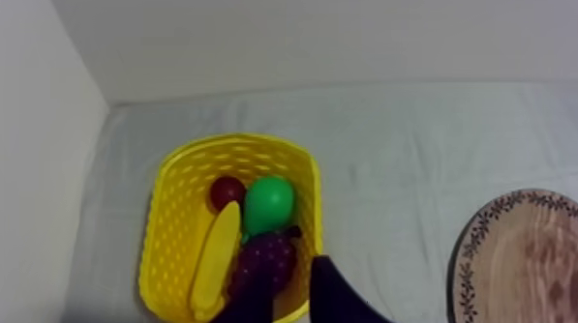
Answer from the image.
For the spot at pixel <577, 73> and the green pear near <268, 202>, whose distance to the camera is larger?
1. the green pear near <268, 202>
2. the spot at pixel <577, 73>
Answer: 2
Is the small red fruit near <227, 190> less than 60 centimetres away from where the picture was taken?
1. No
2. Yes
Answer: 2
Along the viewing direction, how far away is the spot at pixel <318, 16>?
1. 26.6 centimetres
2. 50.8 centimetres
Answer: 2
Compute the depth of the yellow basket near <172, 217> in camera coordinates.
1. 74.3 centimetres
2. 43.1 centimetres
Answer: 2
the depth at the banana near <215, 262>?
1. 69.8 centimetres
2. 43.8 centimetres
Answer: 2
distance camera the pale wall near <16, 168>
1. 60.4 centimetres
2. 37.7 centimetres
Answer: 2
